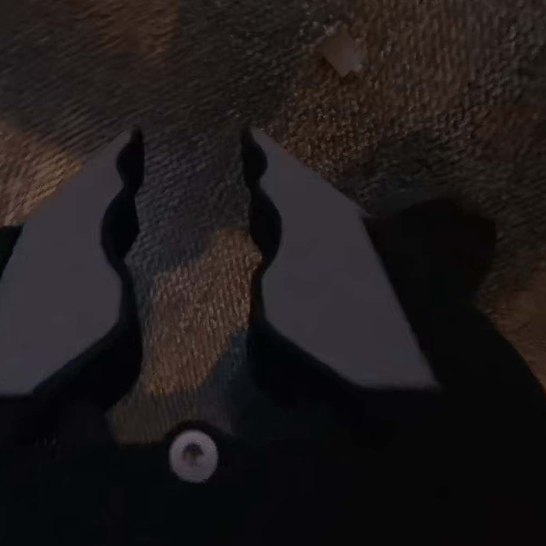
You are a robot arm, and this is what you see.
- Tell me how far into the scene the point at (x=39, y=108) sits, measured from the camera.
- I'd say 33.4cm.
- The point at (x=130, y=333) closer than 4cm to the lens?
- no
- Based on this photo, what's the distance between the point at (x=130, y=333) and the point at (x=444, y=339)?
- That's roughly 5.1cm.
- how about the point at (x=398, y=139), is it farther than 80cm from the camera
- no
